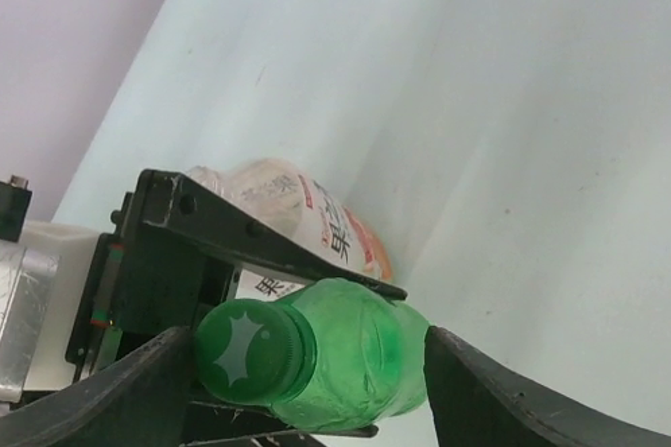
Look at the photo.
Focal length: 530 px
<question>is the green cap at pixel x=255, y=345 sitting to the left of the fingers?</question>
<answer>Yes</answer>
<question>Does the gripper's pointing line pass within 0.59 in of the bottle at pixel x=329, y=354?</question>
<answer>No</answer>
